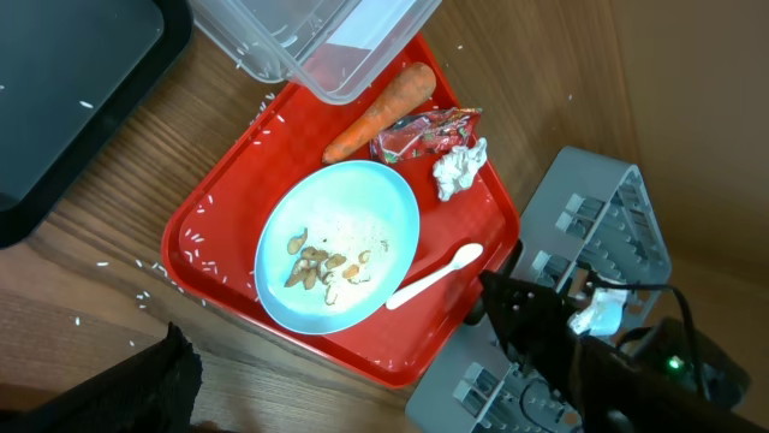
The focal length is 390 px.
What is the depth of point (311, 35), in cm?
30.4
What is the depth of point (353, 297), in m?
0.43
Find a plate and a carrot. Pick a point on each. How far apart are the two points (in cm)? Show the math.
Plate: at (356, 191), depth ≈ 38.3 cm
Carrot: at (410, 89), depth ≈ 35.0 cm
Offset in the image plane ≈ 10.3 cm
Depth offset = 38.3 - 35.0 = 3.3 cm
Distance = √(offset in the image plane² + depth offset²) = √(10.3² + 3.3²) = 10.8 cm
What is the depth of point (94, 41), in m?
0.23
